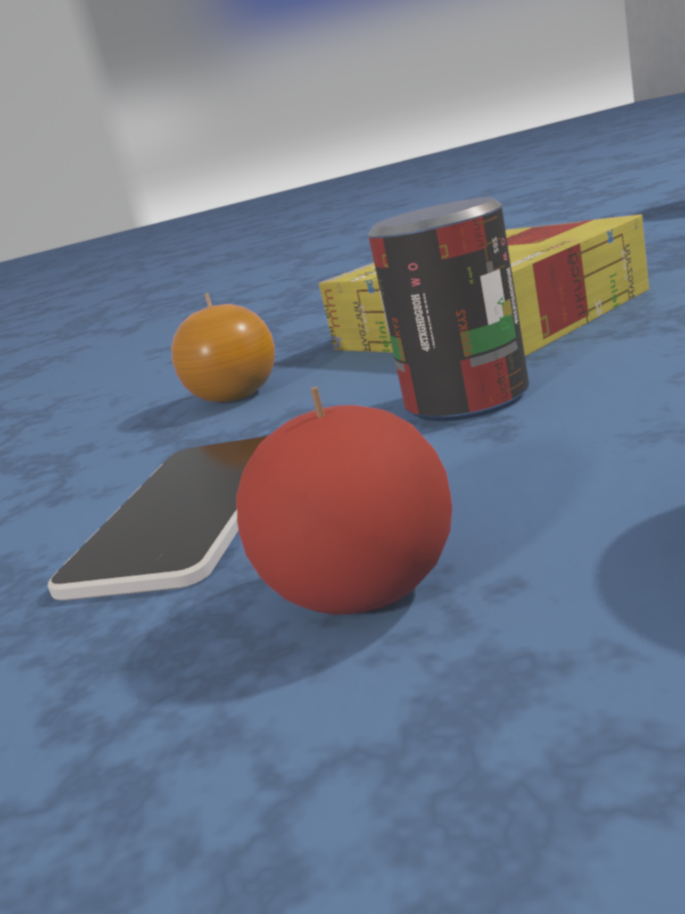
(1) From this vantage point, how far off is the phone near [163, 527]? Use a full sentence.
Solution: The phone near [163, 527] lies at roughly 0.387 metres from the camera.
(2) Pixel [451, 853]: less than 0.4 metres from camera? (yes/no)
Solution: yes
(3) how much further is pixel [552, 293] than pixel [384, 504] from the cam
Use a full sentence.
Solution: The distance from the camera to pixel [552, 293] exceeds that to pixel [384, 504] by 0.292 metres.
(4) In terms of depth, which comes first from the camera: pixel [620, 479] or the can near [451, 309]? Use a full sentence.
Solution: Looking at pixel [620, 479] and the can near [451, 309], what sits nearer the lens is pixel [620, 479].
(5) Given pixel [526, 232] and pixel [647, 203], return the one closer to the camera. Use a full sentence.
Solution: Between pixel [526, 232] and pixel [647, 203], the one more in the foreground is pixel [526, 232].
(6) Estimate the distance that separates pixel [620, 479] and the can near [451, 309]. Use a full sentence.
Solution: The distance of pixel [620, 479] from the can near [451, 309] is about 0.136 metres.
(7) Distance, pixel [526, 232] to the phone near [163, 527]? Use a full sentence.
Solution: Taking depth into account, pixel [526, 232] and the phone near [163, 527] are 0.416 metres apart.
(8) Report the depth value at pixel [395, 589]. Use a full sentence.
Solution: Along the camera's viewing axis, pixel [395, 589] is 0.271 metres out.
